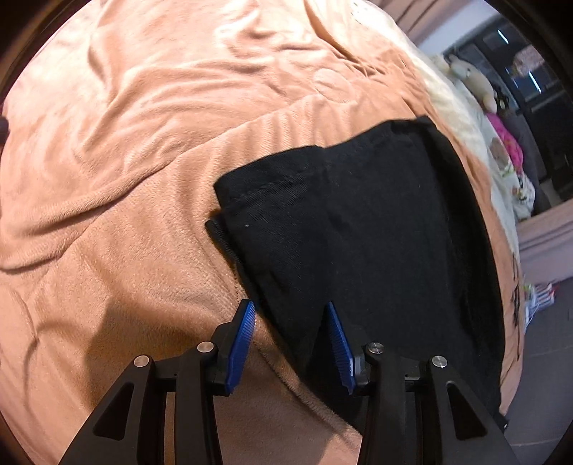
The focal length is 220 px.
Operator: Does point (168, 245) lie beyond 200 millimetres of the camera? Reply YES or NO.
Robot: NO
Operator: Measured from the camera, is point (283, 86) farther than point (114, 260)? Reply YES or NO.
Robot: YES
Operator: Tell me if point (283, 194) is beyond 70 millimetres from the camera. Reply YES or NO.
Robot: YES
